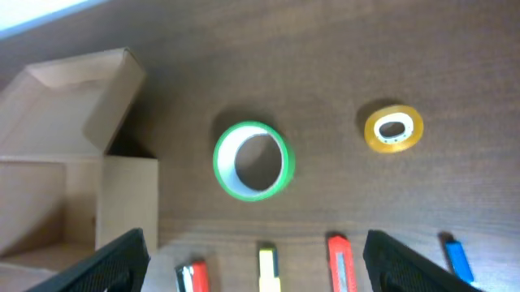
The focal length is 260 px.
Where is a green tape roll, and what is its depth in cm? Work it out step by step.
Location: (244, 130)
Opposite edges: (230, 128), (274, 194)
Span in the image = √((274 − 230)² + (194 − 128)²) = 79 px
Physical span ≈ 8.9 cm
Depth = focal length × physical span ÷ span in the image = 260 × 8.9 ÷ 79 = 29.3 cm
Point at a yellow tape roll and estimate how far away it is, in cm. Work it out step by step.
Location: (396, 113)
Opposite edges: (390, 106), (397, 150)
Span in the image = √((397 − 390)² + (150 − 106)²) = 45 px
Physical span ≈ 4.9 cm
Depth = focal length × physical span ÷ span in the image = 260 × 4.9 ÷ 45 = 28.3 cm
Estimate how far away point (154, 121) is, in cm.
40.1
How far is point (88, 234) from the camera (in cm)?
42.0
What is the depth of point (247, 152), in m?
0.352
